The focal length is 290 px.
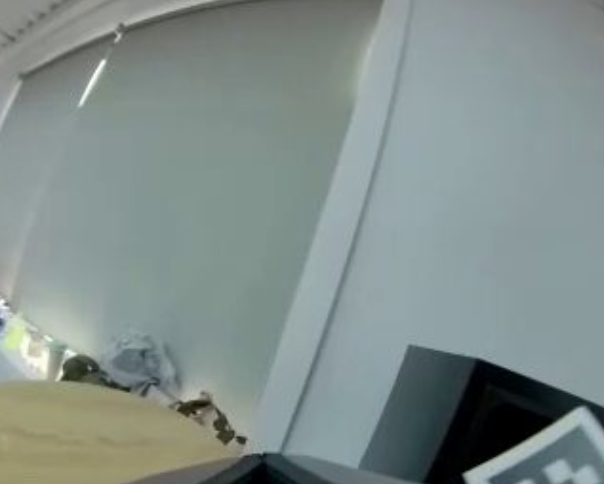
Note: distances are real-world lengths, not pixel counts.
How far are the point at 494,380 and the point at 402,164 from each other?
615 millimetres

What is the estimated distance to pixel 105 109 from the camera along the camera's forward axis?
1437mm

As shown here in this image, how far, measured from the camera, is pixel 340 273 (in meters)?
0.698

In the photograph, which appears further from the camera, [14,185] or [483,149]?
[14,185]

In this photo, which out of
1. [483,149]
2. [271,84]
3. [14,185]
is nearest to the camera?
[483,149]

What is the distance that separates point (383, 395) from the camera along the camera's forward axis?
23.63 inches

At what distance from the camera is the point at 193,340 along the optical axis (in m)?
0.923

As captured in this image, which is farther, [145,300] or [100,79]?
[100,79]

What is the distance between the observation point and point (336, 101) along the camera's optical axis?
1063 mm

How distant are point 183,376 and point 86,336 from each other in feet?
1.825

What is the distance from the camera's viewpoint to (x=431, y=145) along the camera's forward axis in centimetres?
76.5

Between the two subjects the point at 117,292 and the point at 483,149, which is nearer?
the point at 483,149

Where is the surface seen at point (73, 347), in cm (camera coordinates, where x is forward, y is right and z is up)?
(100.9, -104.5, -43.9)

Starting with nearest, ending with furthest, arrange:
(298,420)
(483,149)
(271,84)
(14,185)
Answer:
1. (298,420)
2. (483,149)
3. (271,84)
4. (14,185)

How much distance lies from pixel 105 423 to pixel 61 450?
12.1 centimetres

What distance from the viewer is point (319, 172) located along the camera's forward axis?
992 millimetres

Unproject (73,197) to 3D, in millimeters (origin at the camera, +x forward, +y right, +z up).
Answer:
(1291, -1192, 304)

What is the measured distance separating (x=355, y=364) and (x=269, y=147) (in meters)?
0.801

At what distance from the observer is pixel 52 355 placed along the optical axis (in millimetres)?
917

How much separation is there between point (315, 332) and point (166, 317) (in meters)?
0.620

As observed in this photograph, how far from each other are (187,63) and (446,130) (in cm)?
126.5

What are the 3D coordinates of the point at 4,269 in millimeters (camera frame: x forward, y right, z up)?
(1316, -1915, -58)

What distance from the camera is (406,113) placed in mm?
809
